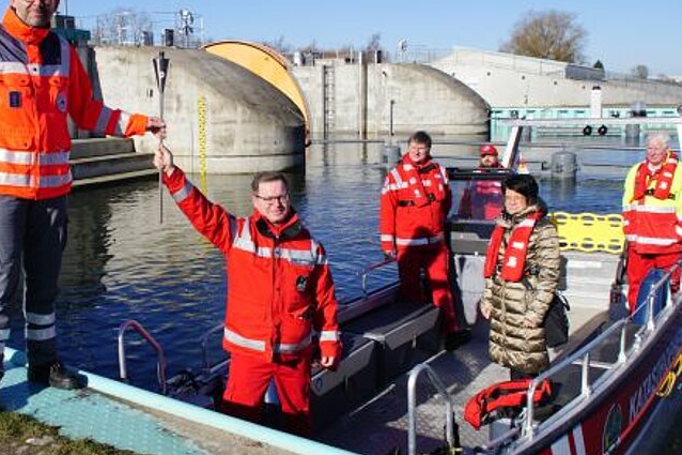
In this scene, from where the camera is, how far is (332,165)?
32653 millimetres

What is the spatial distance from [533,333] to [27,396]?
3.21 meters

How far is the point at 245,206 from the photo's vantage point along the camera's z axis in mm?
21935

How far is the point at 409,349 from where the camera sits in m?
7.06

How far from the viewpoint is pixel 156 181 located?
88.6 feet

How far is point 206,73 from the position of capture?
30.5 m

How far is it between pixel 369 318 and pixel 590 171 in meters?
25.2

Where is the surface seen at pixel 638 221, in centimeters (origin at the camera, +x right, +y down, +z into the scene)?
(307, -7, 836)

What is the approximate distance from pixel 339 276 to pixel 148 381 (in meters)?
5.31

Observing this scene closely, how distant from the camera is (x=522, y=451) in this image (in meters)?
4.50

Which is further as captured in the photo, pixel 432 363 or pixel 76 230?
pixel 76 230

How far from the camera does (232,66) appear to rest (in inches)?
1305

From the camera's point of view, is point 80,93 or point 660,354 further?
point 660,354

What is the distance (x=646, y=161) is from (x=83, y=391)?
651 cm

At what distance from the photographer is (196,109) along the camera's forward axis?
2943cm

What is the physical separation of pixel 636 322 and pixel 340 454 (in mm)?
4241

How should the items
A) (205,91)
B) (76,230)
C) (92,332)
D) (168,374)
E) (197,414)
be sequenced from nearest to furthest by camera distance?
1. (197,414)
2. (168,374)
3. (92,332)
4. (76,230)
5. (205,91)

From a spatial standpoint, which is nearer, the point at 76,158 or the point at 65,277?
the point at 65,277

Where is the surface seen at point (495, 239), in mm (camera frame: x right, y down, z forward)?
(1056, 79, 5468)

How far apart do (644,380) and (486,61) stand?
63.2 meters

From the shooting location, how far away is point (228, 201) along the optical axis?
22819mm

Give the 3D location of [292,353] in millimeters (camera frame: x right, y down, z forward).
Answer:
(-279, 718, 4447)

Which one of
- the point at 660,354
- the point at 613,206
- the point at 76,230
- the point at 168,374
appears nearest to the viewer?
the point at 660,354
